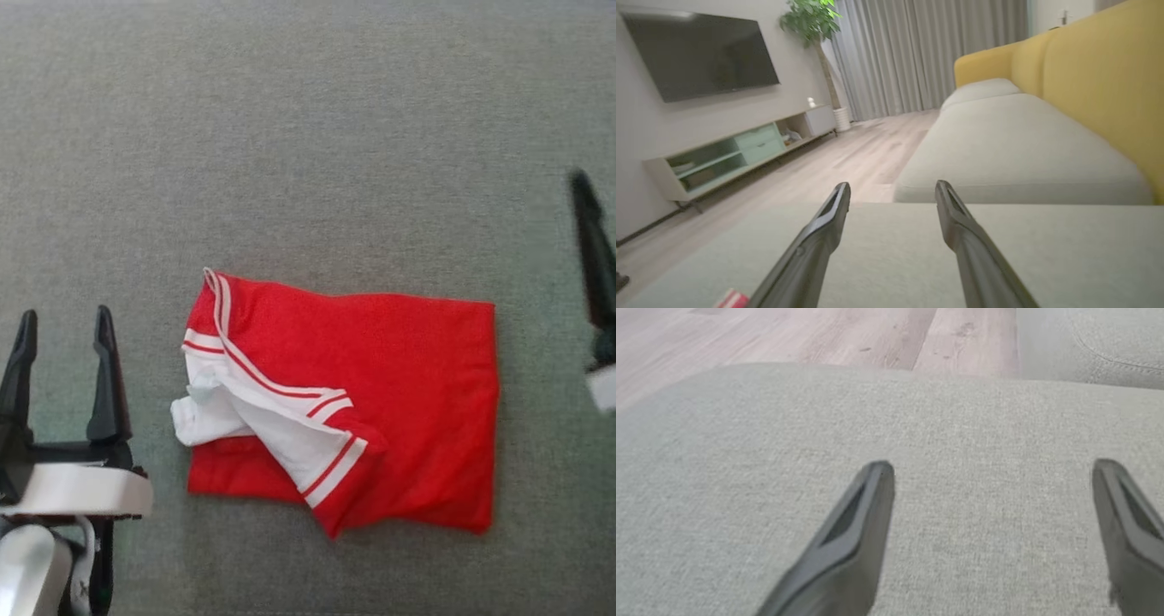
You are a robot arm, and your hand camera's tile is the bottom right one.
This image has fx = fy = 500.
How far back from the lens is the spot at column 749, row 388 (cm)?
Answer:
That's 39.7 cm.
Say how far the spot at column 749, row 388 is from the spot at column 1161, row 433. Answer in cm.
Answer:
29.8 cm
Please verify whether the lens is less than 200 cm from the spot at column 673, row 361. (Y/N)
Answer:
Y
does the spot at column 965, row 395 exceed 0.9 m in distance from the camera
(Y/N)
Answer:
N
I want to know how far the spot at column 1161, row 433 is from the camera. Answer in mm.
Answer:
I'd say 298 mm.
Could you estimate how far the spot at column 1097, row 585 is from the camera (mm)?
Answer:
Estimated at 198 mm.
